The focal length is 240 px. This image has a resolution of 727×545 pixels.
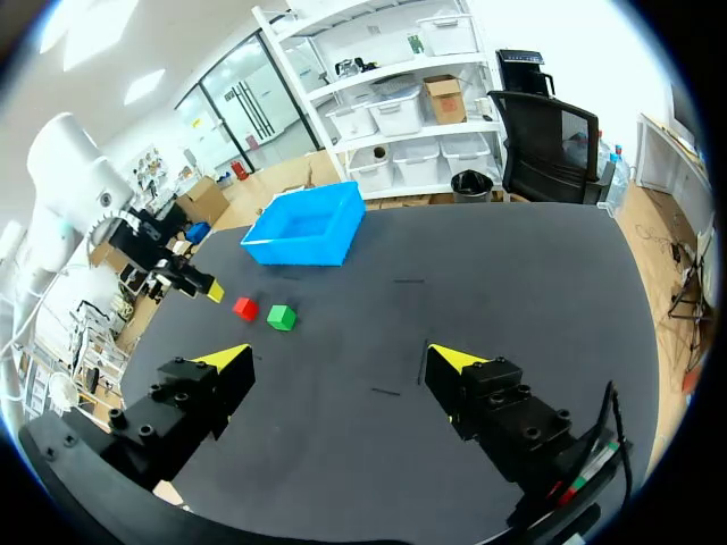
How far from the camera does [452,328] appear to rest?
26.9cm

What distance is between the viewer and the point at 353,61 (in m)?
1.082

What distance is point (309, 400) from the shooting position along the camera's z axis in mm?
273

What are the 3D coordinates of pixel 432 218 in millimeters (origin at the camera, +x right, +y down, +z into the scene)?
(150, -84, 413)

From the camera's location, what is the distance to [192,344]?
427 millimetres

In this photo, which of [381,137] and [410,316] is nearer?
[410,316]

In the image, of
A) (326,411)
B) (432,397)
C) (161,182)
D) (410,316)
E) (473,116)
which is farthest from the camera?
(161,182)

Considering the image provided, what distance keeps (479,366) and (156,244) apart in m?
0.355

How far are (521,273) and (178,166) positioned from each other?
522.6 cm

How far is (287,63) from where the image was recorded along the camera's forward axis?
1.058m

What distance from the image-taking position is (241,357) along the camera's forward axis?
0.097 metres

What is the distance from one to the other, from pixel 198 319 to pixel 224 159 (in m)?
4.612

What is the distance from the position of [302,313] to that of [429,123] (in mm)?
1321

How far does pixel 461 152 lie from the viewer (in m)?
1.294

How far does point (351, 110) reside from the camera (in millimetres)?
1250

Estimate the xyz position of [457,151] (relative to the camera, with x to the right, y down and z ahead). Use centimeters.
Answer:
(69.1, -72.8, 131.0)

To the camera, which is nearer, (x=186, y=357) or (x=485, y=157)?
(x=186, y=357)

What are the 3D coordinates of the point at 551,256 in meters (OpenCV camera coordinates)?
(0.300, -0.013, 0.263)

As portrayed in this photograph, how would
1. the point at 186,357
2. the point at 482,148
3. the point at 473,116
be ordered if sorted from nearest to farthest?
the point at 186,357
the point at 473,116
the point at 482,148

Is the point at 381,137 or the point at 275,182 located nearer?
the point at 381,137

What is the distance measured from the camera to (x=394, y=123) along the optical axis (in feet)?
3.779

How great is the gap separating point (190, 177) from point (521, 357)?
16.529 ft

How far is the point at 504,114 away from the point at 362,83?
115.2cm
